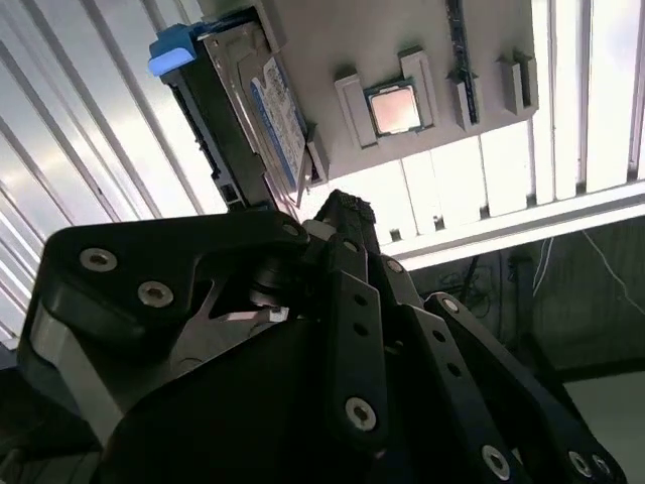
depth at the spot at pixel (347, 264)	11.1 cm
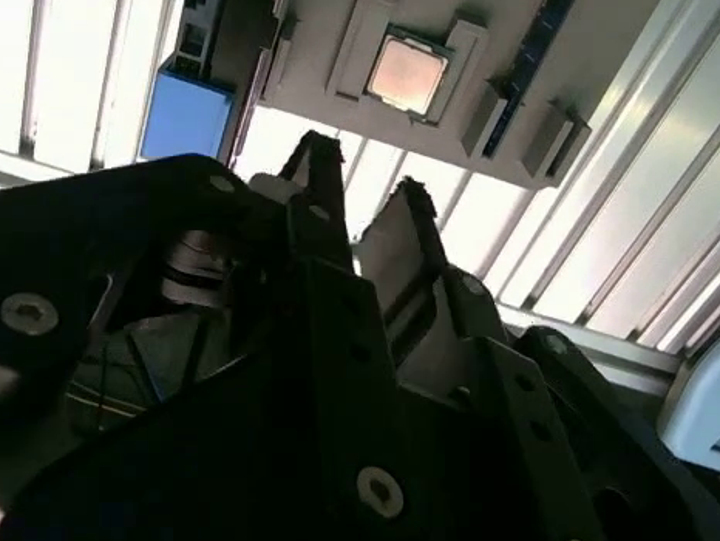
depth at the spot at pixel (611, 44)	30.3 cm
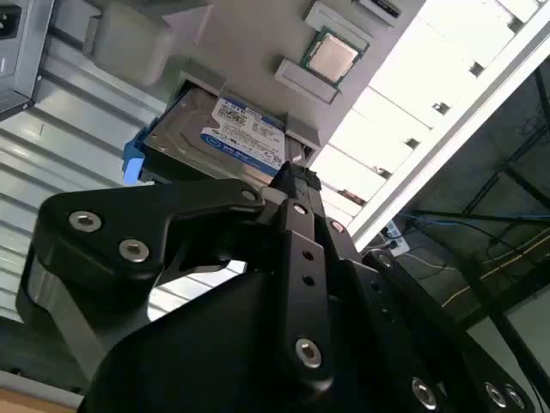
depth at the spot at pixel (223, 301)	7.6 cm
